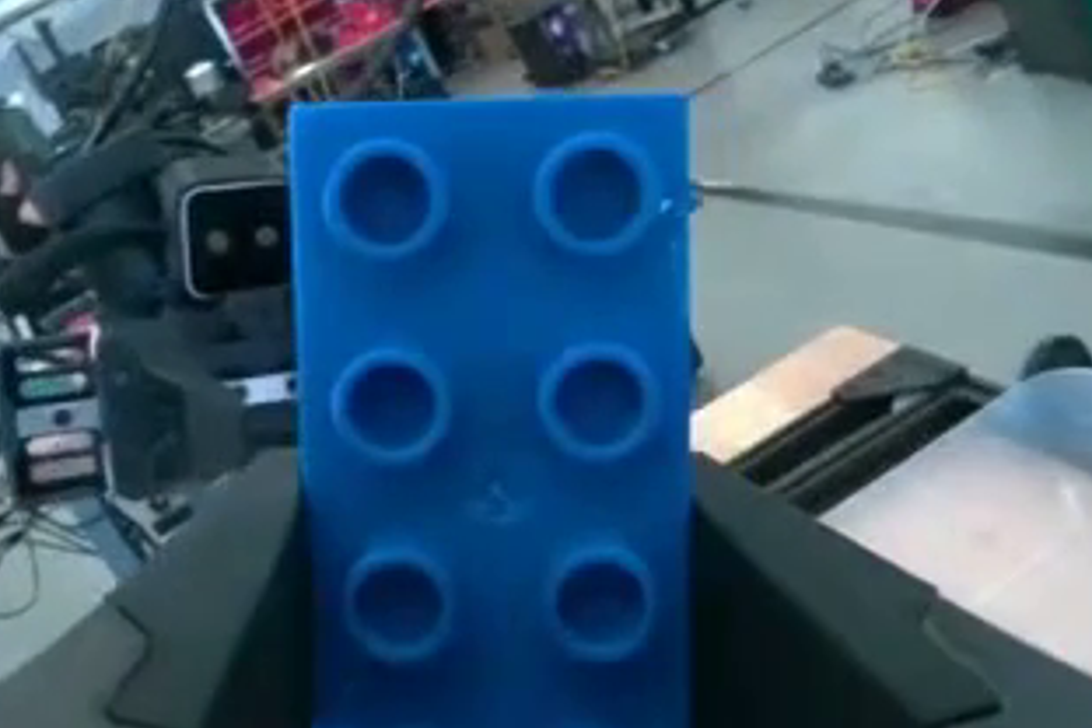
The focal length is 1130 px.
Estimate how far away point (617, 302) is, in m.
0.089
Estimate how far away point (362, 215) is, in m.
0.091
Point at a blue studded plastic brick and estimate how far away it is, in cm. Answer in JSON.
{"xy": [491, 211], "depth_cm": 9.0}
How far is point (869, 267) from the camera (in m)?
2.818
